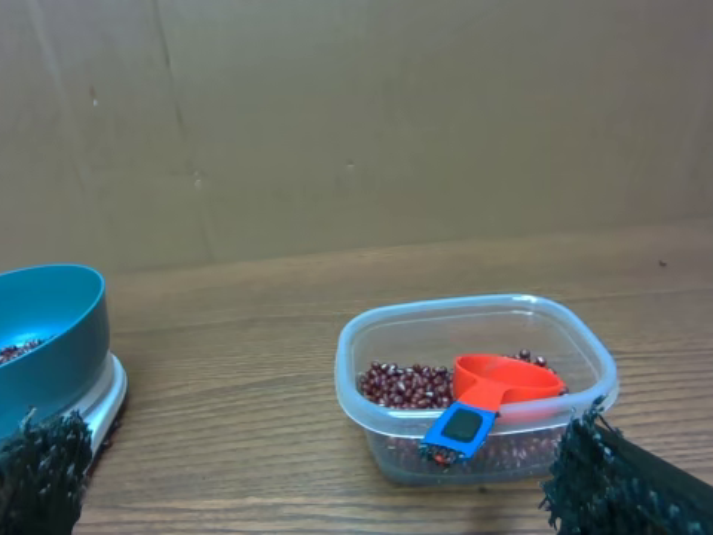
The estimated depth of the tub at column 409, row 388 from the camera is 341 millimetres.
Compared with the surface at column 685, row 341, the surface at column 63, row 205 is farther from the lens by 189 millimetres.
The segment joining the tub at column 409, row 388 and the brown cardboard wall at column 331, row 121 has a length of 350 millimetres.
